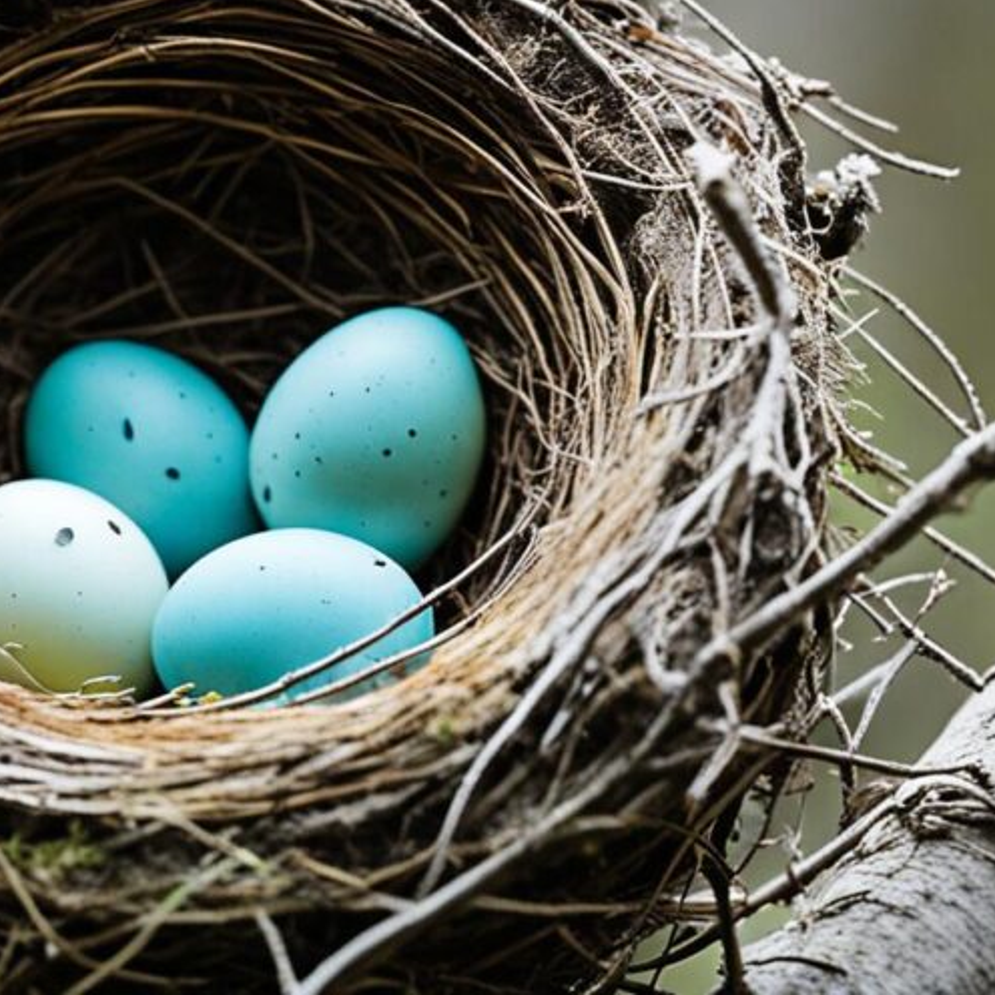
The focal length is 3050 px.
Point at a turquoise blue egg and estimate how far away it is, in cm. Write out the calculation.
Location: (283, 612)
Opposite edges: (151, 636), (422, 592)
Size in pixels = sqrt((422 - 151)^2 + (636 - 592)^2) = 275 px
Real size: about 2.7 cm
Distance from the camera = focal length * real size / size in pixels = 3050 * 2.7 / 275 = 29.9 cm
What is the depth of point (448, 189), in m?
0.33
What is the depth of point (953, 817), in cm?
28.7
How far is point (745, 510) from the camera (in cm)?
25.7
